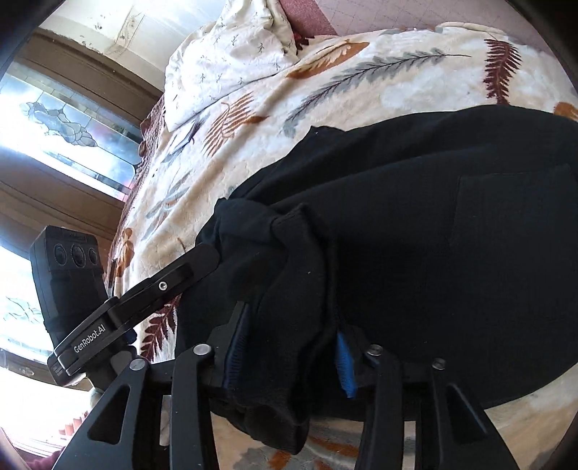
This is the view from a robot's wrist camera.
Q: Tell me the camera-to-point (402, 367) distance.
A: 6.5 centimeters
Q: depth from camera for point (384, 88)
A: 16.7 centimeters
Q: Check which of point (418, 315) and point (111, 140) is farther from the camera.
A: Point (111, 140)
